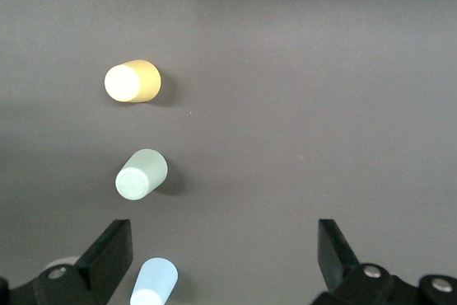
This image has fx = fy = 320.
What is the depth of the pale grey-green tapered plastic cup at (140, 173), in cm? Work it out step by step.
True span ≈ 6.4 cm
Endpoints: (128, 161), (154, 188)
Apparent span = sqrt((154 - 128)^2 + (188 - 161)^2) = 37 px
Depth = focal length * true span / apparent span = 320 * 6.4 / 37 = 55.4 cm
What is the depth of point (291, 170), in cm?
60.1
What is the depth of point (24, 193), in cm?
61.7
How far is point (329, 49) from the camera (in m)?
0.562
